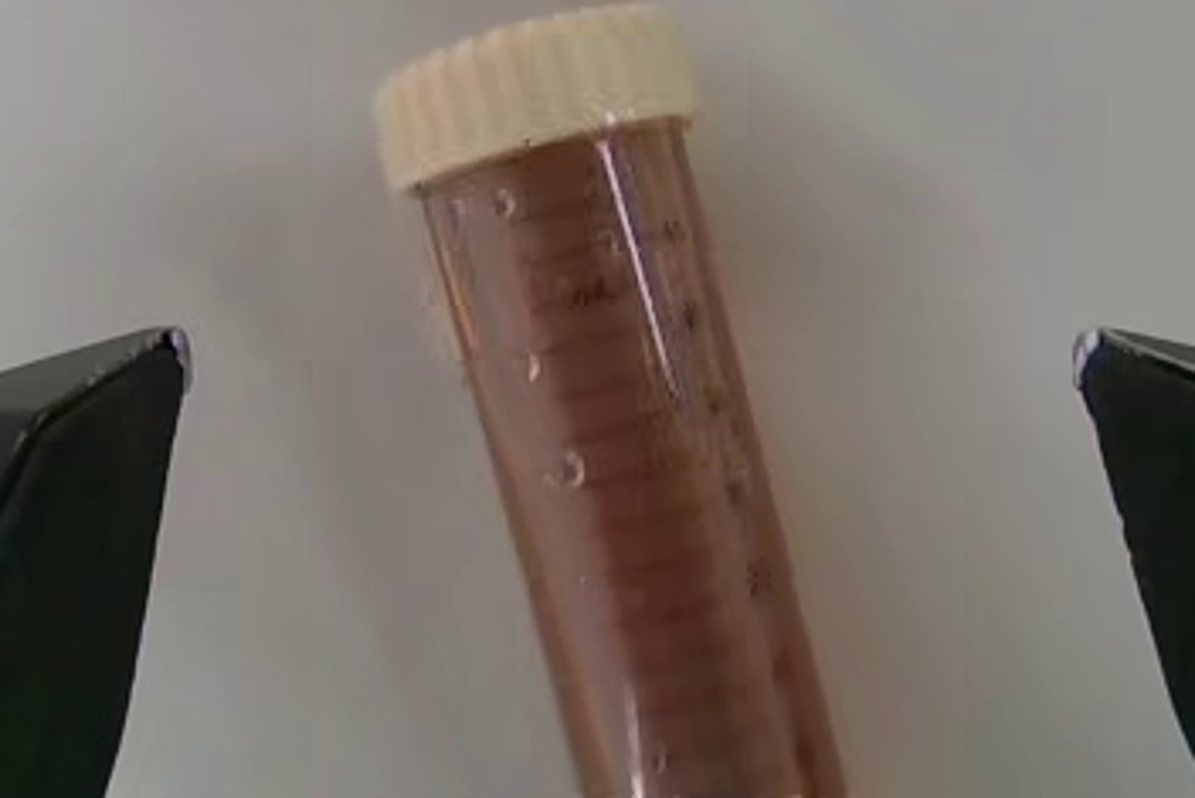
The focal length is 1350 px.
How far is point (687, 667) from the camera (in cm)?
13.0
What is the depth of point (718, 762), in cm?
13.0
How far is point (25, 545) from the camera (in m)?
0.071
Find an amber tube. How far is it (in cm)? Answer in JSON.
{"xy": [572, 236], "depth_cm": 12.8}
